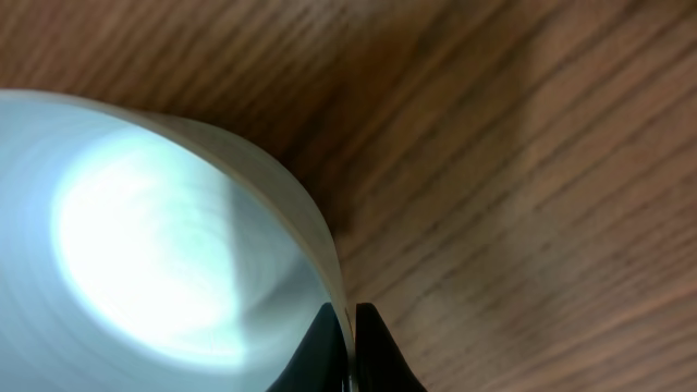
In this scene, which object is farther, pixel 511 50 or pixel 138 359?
pixel 138 359

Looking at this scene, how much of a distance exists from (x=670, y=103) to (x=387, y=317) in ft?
0.348

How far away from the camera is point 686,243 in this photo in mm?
111

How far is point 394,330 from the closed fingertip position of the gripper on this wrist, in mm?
42

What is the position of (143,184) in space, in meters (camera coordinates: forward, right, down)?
(0.112, -0.065, -0.003)

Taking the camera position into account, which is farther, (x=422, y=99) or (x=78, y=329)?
(x=78, y=329)

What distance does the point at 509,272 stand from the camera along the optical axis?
11.8 cm

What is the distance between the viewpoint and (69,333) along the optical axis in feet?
0.395

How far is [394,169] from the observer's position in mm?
107

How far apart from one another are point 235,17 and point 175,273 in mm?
86

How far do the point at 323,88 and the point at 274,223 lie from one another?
4.3 centimetres

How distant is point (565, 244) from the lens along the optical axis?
0.113 meters

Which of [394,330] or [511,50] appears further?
[394,330]

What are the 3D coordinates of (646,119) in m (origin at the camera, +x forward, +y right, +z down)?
(0.098, 0.084, -0.021)

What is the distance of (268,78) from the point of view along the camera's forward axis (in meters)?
0.099

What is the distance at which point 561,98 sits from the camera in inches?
3.82

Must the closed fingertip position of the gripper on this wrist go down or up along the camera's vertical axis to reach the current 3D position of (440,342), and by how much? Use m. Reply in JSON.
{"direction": "down", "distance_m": 0.020}

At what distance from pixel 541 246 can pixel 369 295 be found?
5.9 centimetres

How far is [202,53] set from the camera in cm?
9.8

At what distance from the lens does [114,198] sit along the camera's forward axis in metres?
0.114

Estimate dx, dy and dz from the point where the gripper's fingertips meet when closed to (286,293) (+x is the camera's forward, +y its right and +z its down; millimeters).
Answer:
(24, -20, -1)

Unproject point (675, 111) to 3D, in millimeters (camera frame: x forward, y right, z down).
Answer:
(97, 91, -23)

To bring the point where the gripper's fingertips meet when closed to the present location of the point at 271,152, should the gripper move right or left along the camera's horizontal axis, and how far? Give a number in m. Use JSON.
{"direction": "left", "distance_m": 0.022}

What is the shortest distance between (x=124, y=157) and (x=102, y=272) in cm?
4.5
